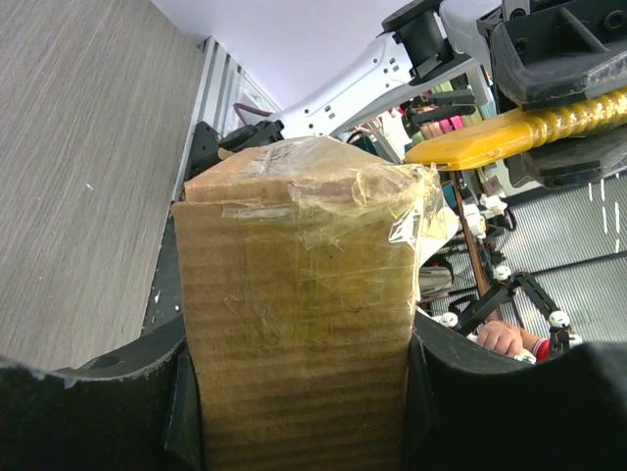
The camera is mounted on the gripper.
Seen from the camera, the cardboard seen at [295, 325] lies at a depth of 84 mm.
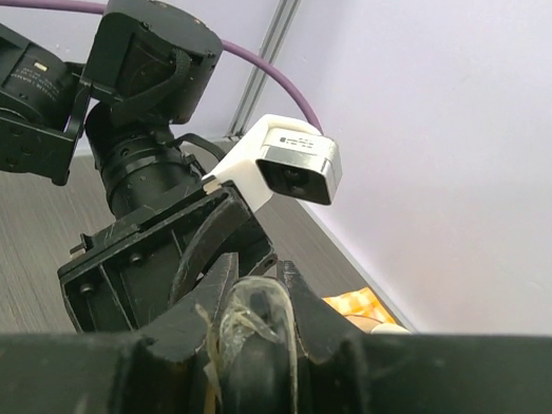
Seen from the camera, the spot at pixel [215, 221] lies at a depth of 199 mm.
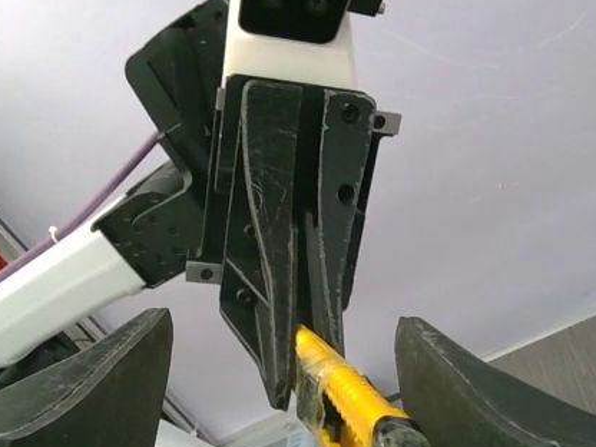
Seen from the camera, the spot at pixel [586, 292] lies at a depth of 705 mm.
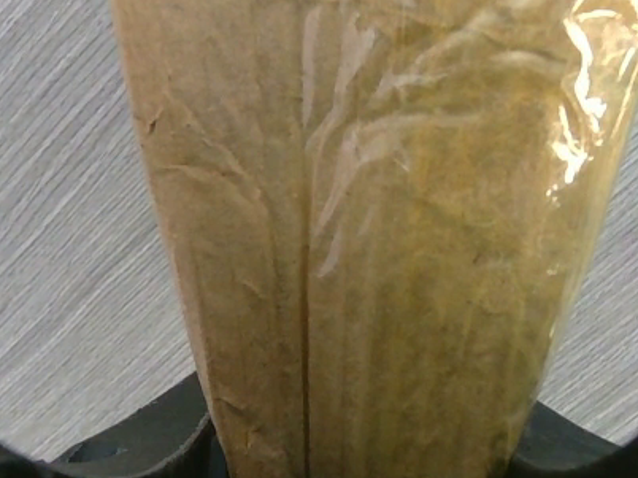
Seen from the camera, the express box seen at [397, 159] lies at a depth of 62 mm.
